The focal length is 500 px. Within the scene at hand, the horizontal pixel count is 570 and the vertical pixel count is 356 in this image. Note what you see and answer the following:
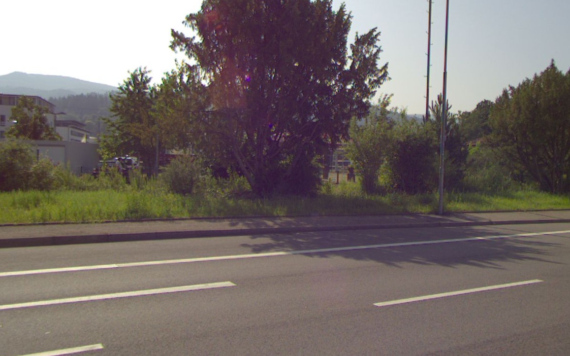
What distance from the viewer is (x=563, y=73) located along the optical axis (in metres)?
21.2

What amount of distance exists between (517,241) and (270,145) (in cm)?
867

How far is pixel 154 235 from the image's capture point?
11.0 m

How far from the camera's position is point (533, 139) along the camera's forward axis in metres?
22.7

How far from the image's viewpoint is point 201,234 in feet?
37.5

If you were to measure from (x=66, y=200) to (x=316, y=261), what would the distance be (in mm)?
8020

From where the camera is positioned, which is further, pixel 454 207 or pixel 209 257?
pixel 454 207

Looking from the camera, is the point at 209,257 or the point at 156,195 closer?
the point at 209,257

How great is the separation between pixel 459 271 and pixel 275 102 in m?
10.7

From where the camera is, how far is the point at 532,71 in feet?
74.3

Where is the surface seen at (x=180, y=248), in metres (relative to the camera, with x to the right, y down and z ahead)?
(-1.91, 1.24, 9.24)

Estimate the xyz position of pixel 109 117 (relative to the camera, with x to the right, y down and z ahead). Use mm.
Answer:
(-11845, -3929, 33937)

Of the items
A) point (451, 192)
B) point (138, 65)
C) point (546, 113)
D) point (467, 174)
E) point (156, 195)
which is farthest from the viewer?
point (138, 65)

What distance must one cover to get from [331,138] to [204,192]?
5.02m

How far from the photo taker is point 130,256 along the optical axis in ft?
27.8

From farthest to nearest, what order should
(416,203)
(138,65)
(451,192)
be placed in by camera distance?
1. (138,65)
2. (451,192)
3. (416,203)

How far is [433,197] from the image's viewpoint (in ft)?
53.3

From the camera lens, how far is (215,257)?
329 inches

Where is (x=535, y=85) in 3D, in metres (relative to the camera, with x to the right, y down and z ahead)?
(11.14, -3.96, 21.96)

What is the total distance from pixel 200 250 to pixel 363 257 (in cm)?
299

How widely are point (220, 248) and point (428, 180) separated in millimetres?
14131

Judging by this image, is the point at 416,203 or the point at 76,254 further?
the point at 416,203

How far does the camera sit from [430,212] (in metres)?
15.7
